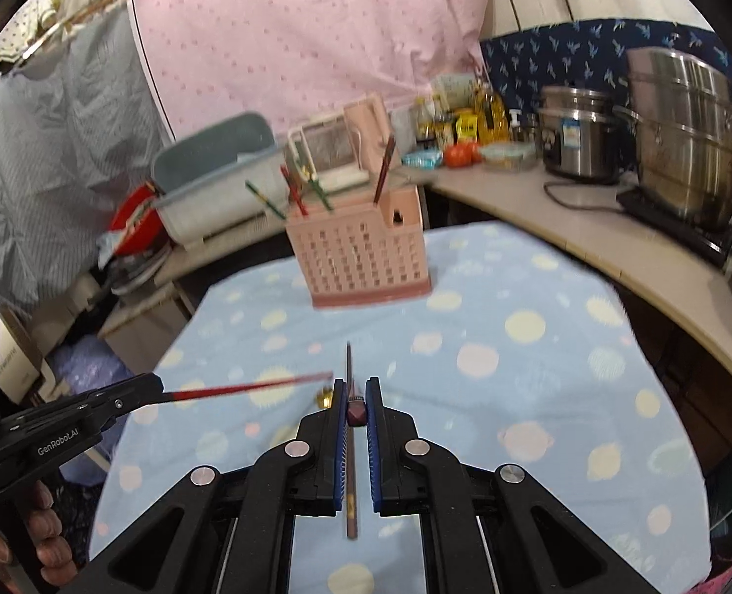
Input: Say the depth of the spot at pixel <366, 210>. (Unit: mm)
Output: 367 mm
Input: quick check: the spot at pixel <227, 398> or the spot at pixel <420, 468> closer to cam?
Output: the spot at pixel <420, 468>
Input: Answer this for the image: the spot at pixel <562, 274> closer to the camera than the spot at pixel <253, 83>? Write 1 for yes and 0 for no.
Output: 1
